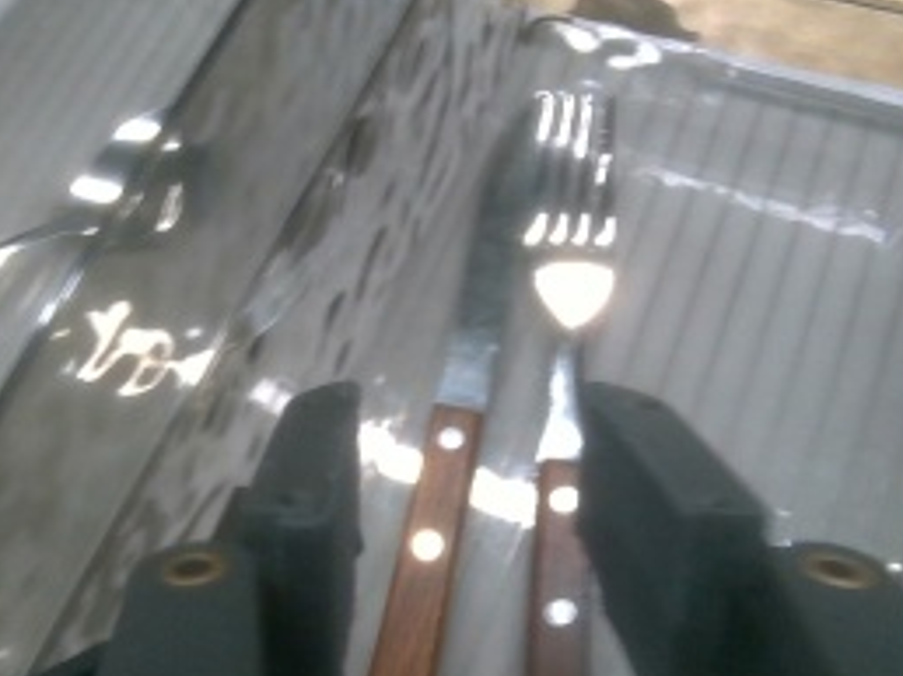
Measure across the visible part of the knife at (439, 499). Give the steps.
Physical size ~ 1.5 cm
Edges: (413, 494), (468, 506)
Size in the image = sqrt((468 - 413)**2 + (506 - 494)**2) = 56 px
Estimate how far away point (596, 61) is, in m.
0.243
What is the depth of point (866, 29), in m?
0.215
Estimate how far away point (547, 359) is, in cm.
21.3
